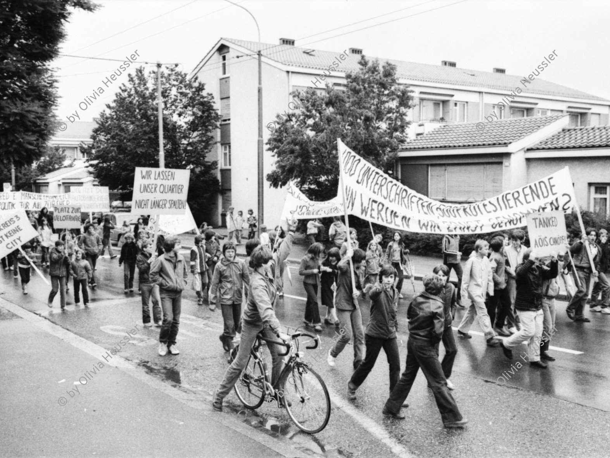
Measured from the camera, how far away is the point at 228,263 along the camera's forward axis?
29.0 feet

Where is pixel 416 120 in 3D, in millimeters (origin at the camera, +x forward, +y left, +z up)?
(35154, -6131, 5961)

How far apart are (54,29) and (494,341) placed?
30.8 feet

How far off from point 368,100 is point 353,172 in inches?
616

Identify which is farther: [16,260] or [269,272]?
[16,260]

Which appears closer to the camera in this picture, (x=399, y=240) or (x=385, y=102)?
(x=399, y=240)

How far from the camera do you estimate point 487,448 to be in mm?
5815

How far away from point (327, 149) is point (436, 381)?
17977mm

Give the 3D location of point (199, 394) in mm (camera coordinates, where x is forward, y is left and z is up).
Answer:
(7534, 1243, -1945)

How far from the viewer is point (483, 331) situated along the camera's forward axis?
10.3m

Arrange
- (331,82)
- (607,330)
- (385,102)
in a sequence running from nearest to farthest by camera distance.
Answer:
(607,330)
(385,102)
(331,82)

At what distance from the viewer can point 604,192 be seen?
21508 millimetres

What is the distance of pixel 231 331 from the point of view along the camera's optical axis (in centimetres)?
898

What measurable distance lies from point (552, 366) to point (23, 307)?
10433 mm

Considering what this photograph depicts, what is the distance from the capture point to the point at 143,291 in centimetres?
1134

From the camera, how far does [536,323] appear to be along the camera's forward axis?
27.6 feet

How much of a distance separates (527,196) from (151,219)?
706cm

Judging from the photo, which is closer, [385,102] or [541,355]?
[541,355]

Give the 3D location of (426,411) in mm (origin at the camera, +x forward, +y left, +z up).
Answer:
(6845, -1306, -1954)

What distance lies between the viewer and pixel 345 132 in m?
23.7

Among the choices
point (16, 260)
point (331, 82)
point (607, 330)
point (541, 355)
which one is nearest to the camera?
point (541, 355)

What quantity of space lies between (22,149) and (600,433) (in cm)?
988

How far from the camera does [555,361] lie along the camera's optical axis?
8.69m
